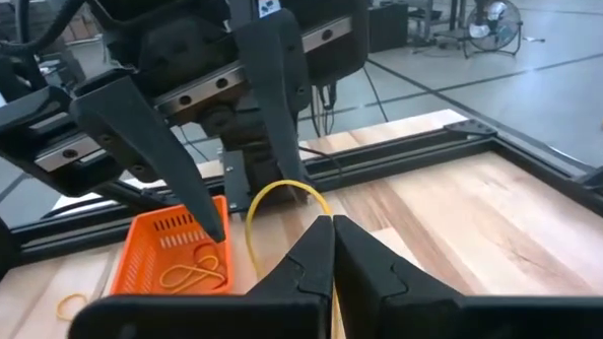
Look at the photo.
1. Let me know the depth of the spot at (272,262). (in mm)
386
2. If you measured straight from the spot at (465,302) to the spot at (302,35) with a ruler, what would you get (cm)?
15.9
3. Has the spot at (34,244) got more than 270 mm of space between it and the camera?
yep
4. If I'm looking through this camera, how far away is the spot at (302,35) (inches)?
6.7
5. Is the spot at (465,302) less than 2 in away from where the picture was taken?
yep
